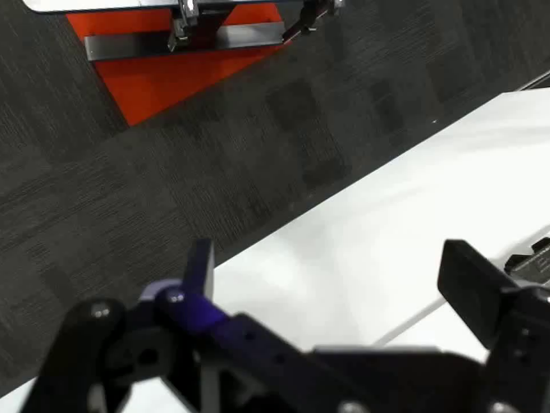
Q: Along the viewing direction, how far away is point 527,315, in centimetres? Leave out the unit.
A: 10.7
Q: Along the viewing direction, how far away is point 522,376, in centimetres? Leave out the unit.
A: 8.2
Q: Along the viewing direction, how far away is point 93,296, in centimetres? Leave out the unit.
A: 131.8
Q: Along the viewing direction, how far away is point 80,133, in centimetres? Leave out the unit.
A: 123.7
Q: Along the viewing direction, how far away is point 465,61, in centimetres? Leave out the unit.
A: 162.0
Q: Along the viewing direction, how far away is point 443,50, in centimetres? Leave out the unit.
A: 158.2
